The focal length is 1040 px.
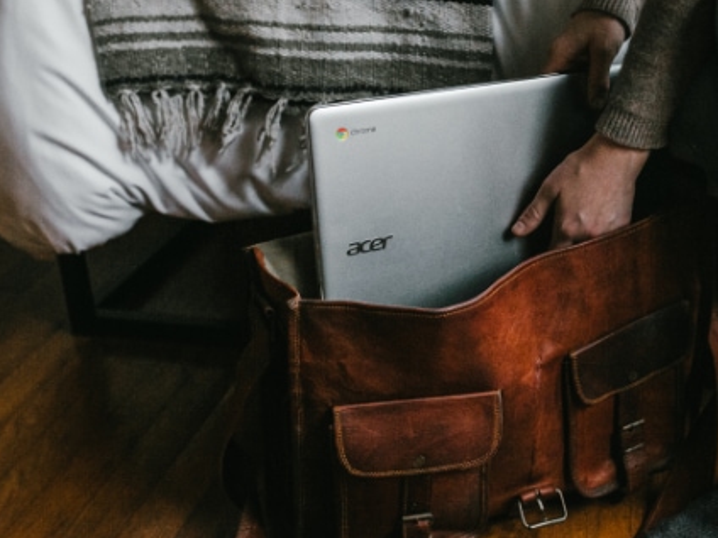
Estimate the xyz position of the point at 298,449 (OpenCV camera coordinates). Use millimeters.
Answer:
(-51, 155, 907)

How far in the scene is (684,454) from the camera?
1018 mm

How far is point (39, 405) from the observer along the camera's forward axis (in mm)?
1258

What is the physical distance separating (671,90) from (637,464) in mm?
369

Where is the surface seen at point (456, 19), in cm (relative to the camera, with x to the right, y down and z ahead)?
(10, -25, 103)

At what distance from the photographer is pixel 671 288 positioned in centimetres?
99

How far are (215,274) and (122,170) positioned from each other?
0.43m

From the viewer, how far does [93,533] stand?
1.04 m

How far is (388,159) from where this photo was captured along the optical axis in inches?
35.1

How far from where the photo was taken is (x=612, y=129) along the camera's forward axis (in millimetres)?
897

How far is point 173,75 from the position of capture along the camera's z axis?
3.63 ft

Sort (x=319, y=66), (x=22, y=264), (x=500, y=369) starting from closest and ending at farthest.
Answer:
(x=500, y=369), (x=319, y=66), (x=22, y=264)

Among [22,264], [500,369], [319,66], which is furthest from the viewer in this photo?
[22,264]

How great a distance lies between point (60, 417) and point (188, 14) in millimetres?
486

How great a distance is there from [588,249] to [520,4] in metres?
0.28

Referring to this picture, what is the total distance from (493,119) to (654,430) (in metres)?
0.36

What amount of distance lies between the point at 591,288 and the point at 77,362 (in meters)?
0.71

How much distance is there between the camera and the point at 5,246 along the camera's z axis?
5.42 ft

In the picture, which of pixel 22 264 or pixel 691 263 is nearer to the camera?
pixel 691 263

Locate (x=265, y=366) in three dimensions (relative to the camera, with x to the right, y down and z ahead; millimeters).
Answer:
(-80, 84, 907)

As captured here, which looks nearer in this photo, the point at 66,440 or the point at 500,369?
the point at 500,369

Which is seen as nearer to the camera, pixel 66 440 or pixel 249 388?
pixel 249 388

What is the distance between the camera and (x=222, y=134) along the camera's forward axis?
3.61 ft
